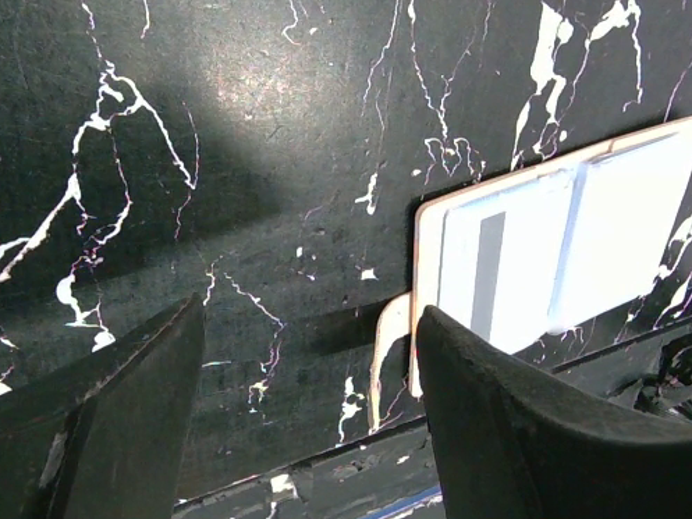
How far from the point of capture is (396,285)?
221 mm

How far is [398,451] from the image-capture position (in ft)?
0.964

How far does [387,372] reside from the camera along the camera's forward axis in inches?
9.79

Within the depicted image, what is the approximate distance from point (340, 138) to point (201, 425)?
0.396 feet

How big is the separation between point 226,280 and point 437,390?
85 millimetres

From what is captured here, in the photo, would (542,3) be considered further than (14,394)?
Yes

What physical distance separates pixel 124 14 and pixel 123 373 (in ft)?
0.283

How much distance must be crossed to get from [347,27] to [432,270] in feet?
0.330

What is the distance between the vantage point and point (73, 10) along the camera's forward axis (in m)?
0.119

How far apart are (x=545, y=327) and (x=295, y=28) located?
20.2cm

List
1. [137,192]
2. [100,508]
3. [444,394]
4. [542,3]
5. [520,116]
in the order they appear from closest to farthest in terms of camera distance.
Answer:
[100,508] < [444,394] < [137,192] < [542,3] < [520,116]

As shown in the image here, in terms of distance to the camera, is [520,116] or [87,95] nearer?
[87,95]

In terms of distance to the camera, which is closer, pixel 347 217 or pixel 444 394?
pixel 444 394

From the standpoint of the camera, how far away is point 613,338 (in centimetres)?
34.5

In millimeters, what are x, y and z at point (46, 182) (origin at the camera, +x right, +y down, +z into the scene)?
(-77, -20, 136)

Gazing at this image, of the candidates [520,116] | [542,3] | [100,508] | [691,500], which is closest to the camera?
[691,500]

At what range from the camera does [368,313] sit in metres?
0.222

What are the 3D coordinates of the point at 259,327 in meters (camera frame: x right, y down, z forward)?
(-0.031, 0.025, 0.197)

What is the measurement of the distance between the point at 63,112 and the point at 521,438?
0.123m

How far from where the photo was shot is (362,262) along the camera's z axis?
8.10 inches

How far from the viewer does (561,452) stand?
6.4 cm

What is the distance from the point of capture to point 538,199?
22.6cm

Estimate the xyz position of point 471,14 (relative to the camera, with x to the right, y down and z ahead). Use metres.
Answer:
(0.040, -0.078, 0.173)
